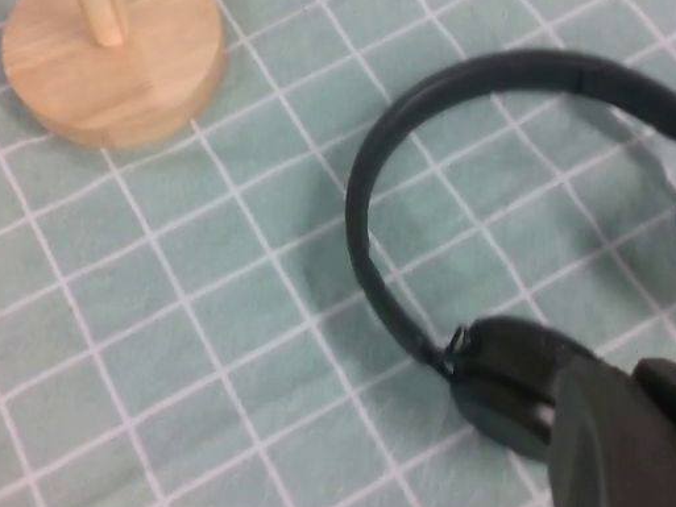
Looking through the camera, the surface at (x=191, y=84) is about 0.410 m away.
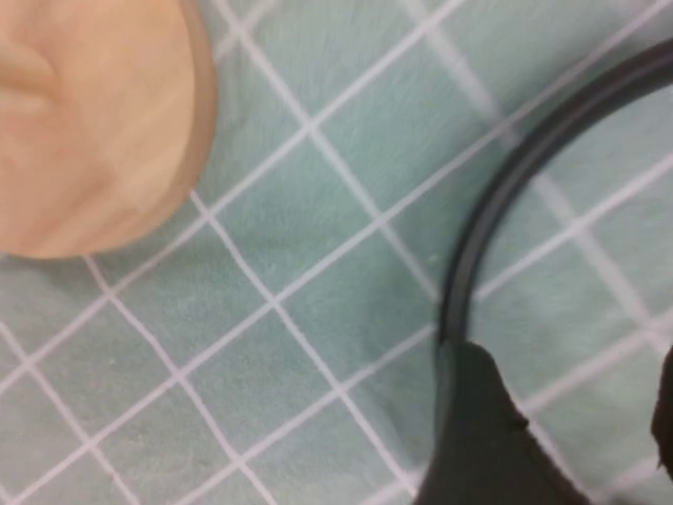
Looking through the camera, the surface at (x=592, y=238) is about 0.185 m away.
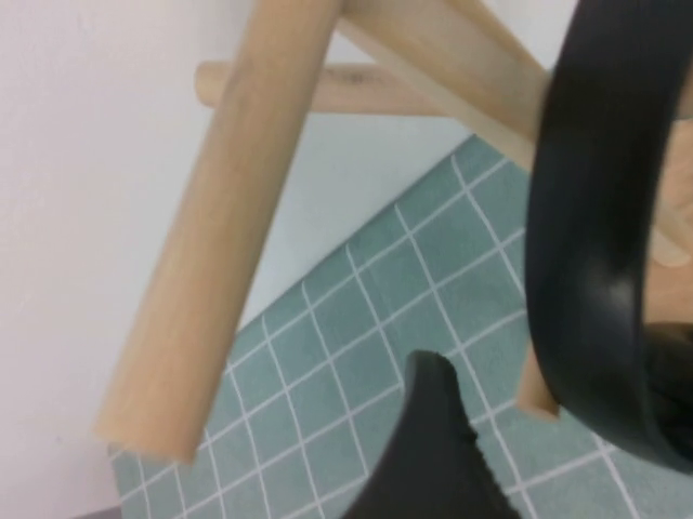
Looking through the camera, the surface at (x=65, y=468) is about 0.636 m away.
